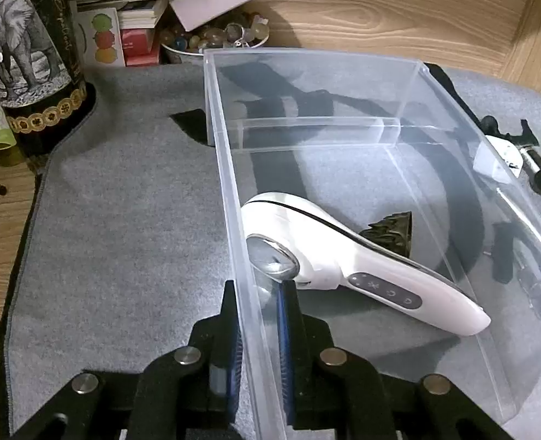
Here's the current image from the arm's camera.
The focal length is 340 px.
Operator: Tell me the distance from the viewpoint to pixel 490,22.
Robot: It's roughly 35.8 centimeters from the lens.
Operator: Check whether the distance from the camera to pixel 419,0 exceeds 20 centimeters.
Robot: Yes
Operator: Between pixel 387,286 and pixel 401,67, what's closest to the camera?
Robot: Pixel 387,286 is closest.
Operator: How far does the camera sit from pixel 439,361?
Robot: Depth: 16.1 centimeters.
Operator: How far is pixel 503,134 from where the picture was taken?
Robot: Somewhere near 31.0 centimeters.
